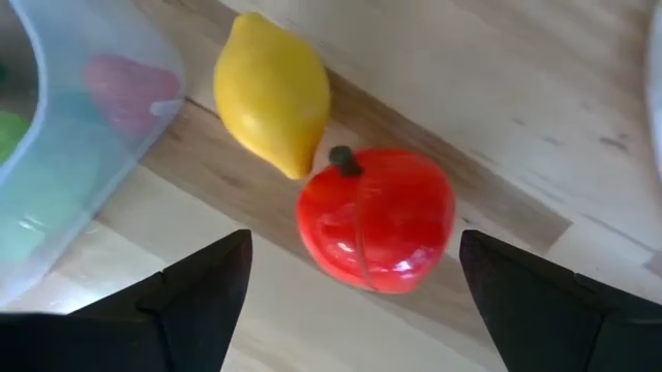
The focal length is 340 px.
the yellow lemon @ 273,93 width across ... 0.05 metres
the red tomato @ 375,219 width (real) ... 0.06 metres
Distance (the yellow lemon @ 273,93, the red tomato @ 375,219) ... 0.05 metres
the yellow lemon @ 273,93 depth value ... 0.11 metres
